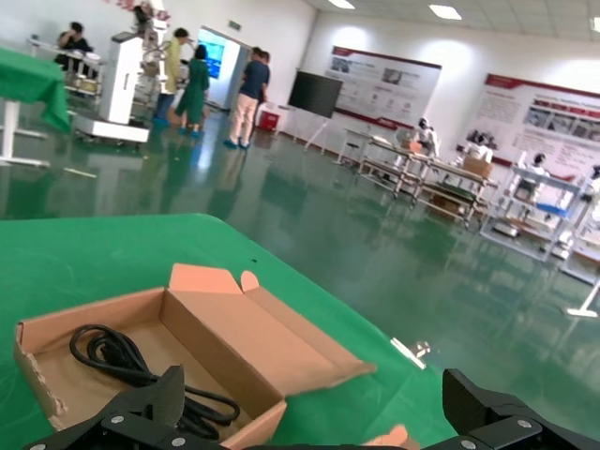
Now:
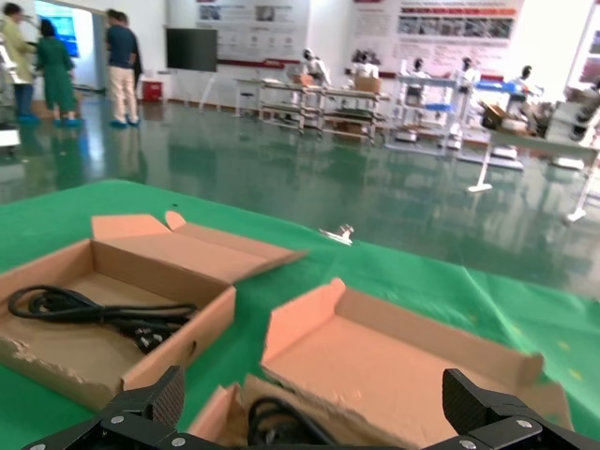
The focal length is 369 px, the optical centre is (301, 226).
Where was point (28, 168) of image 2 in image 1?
[146, 164]
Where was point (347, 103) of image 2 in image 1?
[450, 179]
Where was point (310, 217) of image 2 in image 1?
[381, 288]
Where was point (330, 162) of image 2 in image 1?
[415, 233]
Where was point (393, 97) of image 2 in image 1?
[501, 186]
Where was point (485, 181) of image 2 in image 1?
[590, 307]
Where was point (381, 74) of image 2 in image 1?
[494, 159]
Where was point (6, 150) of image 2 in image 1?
[134, 144]
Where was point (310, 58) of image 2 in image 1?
[425, 127]
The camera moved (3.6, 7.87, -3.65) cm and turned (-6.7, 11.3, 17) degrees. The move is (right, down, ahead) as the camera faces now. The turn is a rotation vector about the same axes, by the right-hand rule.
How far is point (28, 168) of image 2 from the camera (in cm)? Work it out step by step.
In image 1: (146, 164)
Lens distortion: small
Without the rotation = (146, 164) rotated by (6.7, -11.3, -17) degrees = (27, 176)
Disparity in y = 176 - 168 = 8 px, too small to triangulate
Depth by eye ≈ 308.9 cm
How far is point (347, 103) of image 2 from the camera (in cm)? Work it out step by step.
In image 1: (450, 179)
Lens distortion: small
Without the rotation = (450, 179) rotated by (6.7, -11.3, -17) degrees = (349, 108)
Disparity in y = 108 - 103 = 5 px, too small to triangulate
Depth by eye ≈ 511.9 cm
